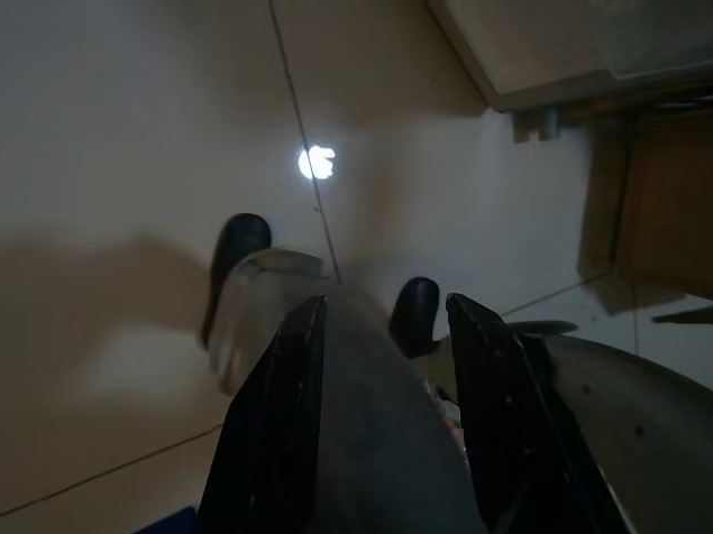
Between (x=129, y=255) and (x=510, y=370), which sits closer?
(x=510, y=370)

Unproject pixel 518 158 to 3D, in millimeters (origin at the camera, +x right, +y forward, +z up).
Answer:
(264, 744, 177)

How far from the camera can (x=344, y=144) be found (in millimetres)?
630

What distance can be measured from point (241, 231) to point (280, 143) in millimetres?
128

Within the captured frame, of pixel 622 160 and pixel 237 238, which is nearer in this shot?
pixel 237 238

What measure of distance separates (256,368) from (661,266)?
864 millimetres

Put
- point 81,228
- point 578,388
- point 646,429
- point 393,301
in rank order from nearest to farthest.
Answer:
point 646,429
point 578,388
point 81,228
point 393,301

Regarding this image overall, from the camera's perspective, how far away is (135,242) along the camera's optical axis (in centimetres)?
56.6

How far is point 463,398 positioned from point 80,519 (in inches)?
28.04

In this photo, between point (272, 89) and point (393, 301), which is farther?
point (393, 301)

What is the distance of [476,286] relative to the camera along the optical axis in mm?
755

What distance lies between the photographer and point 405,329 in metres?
0.703

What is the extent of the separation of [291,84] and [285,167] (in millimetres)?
106

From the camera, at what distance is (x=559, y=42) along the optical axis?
494mm

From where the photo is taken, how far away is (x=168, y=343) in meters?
0.602

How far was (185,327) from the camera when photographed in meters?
0.606

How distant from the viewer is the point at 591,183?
0.820 meters

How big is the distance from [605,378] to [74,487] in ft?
2.130

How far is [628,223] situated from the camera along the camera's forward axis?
779 millimetres

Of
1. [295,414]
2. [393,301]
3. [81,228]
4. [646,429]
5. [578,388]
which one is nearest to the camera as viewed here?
[295,414]

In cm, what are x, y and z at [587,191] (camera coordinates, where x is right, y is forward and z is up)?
(41.7, 82.0, 13.7)

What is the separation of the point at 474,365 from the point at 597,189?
0.858 metres

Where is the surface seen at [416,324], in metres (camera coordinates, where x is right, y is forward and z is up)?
(0.091, 0.704, -0.089)
